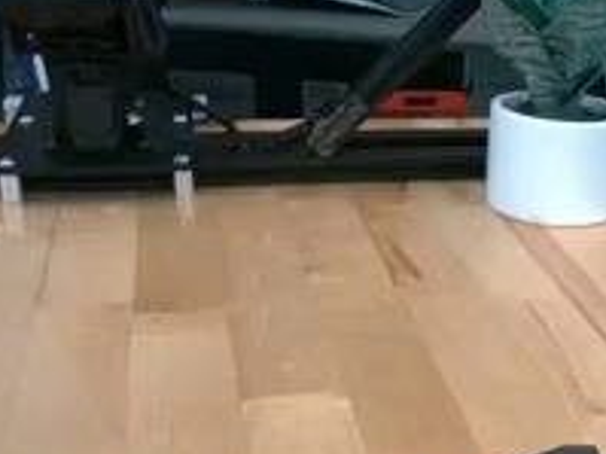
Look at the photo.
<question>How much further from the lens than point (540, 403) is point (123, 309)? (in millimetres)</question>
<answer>102 millimeters.</answer>
